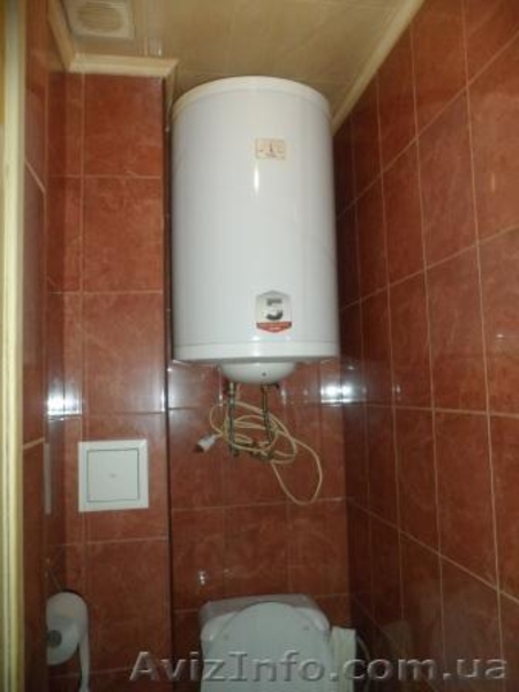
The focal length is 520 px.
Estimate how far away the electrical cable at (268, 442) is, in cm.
154.6
